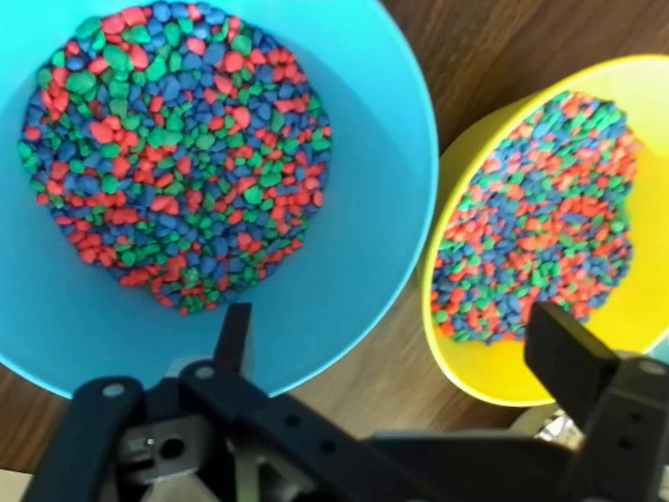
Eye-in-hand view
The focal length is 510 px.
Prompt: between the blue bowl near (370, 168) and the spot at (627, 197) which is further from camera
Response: Measured from the camera, the farther of the blue bowl near (370, 168) and the spot at (627, 197) is the spot at (627, 197).

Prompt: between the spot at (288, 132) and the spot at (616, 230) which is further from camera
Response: Measured from the camera, the farther of the spot at (288, 132) and the spot at (616, 230) is the spot at (616, 230).

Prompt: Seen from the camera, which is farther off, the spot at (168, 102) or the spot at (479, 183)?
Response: Seen from the camera, of the spot at (168, 102) and the spot at (479, 183) the further one is the spot at (479, 183).

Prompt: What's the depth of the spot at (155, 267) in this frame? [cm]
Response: The spot at (155, 267) has a depth from the camera of 23.1 centimetres.

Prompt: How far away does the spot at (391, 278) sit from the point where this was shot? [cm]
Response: The distance between the lens and the spot at (391, 278) is 21.7 centimetres.

